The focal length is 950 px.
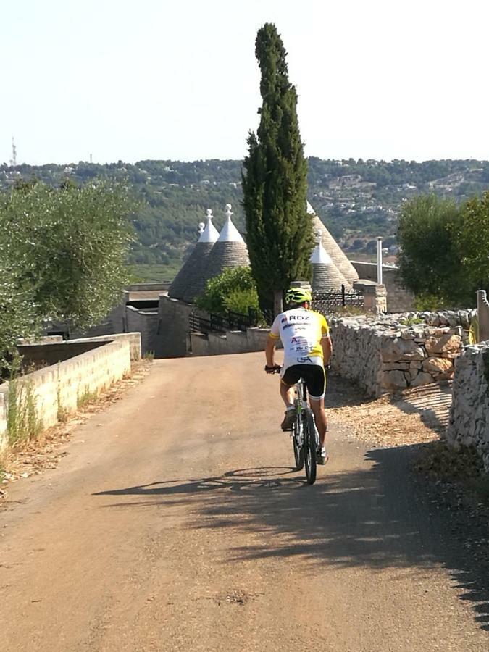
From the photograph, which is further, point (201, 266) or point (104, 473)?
point (201, 266)

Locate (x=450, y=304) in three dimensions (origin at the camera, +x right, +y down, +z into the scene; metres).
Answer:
(8.27, -0.86, 38.19)

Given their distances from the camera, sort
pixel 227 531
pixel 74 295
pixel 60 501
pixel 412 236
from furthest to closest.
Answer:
pixel 412 236 → pixel 74 295 → pixel 60 501 → pixel 227 531

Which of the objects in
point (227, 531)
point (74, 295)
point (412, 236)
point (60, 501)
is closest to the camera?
point (227, 531)

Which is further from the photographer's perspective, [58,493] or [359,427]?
[359,427]

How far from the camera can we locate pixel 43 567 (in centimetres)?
590

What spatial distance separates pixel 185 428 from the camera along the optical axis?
1180cm

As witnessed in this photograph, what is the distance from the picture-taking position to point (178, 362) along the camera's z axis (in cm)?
2342

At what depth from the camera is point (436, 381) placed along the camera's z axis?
13.2 metres

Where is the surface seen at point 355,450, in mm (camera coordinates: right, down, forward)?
(1085, 1223, 9328)

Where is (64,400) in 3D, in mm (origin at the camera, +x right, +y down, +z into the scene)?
(-2394, 986, 12648)

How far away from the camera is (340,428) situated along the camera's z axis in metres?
10.9

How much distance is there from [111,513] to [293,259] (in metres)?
26.8

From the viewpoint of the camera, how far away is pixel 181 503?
24.5 feet

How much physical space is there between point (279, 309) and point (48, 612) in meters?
29.1

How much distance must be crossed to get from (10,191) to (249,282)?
54.4 ft

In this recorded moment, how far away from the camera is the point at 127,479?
8.61m

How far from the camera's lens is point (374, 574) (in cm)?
538

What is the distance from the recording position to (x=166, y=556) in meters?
5.90

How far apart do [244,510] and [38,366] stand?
12735mm

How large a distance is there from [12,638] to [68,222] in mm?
17473

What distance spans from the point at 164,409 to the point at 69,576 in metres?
8.22

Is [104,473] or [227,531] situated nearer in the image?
[227,531]
